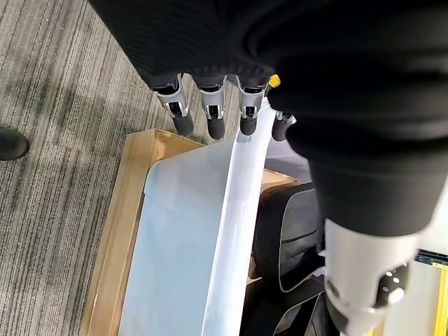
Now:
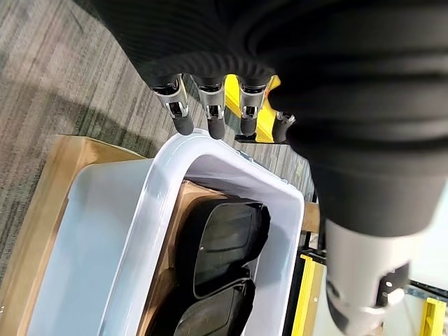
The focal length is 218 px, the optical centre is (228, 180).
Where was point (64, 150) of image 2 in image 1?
[136, 146]
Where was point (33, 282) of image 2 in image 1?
[124, 264]
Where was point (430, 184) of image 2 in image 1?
on the gripper
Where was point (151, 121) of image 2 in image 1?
[204, 114]
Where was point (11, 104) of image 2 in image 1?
[88, 110]
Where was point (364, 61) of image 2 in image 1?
on the gripper
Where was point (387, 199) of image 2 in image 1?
on the gripper
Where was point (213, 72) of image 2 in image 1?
on the gripper
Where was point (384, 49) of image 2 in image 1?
on the gripper
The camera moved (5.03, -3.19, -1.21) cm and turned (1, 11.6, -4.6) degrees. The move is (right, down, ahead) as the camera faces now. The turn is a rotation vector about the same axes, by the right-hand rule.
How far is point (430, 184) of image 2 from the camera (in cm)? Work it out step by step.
Same point in image 1: it moves with the camera, so can't triangulate
Depth by eye ~ 5.2 cm
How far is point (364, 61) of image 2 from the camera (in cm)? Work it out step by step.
Same point in image 1: it moves with the camera, so can't triangulate
Depth by eye ~ 4.4 cm
